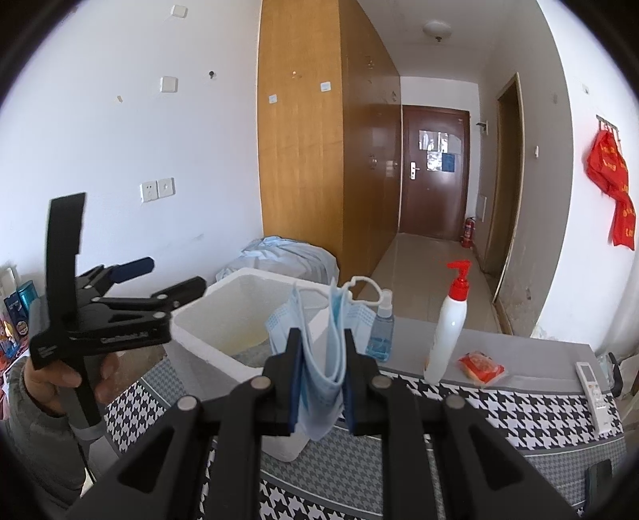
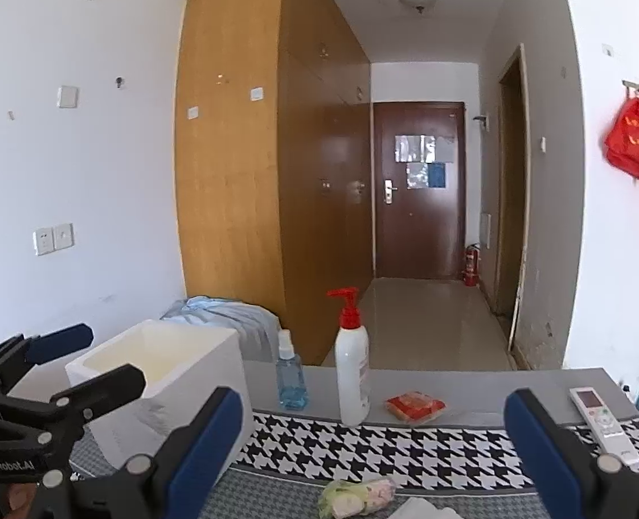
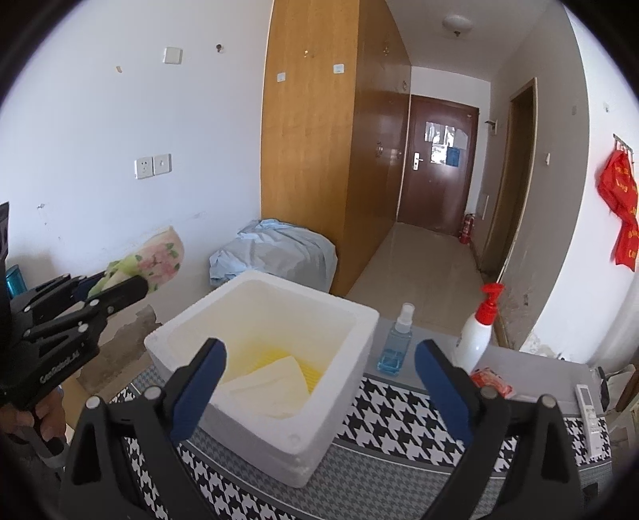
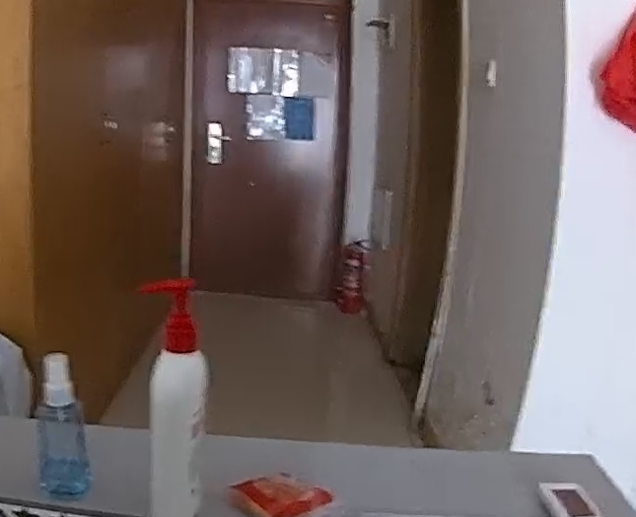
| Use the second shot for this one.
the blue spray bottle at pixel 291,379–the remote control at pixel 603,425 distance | 46.4 cm |
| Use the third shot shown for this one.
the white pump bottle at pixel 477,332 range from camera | 25.1 cm |
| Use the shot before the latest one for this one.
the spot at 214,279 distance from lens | 118.4 cm |
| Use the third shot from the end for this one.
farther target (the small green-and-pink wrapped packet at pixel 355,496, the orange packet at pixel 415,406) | the orange packet |
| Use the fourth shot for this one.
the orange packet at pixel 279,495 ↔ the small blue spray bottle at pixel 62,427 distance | 18.8 cm |
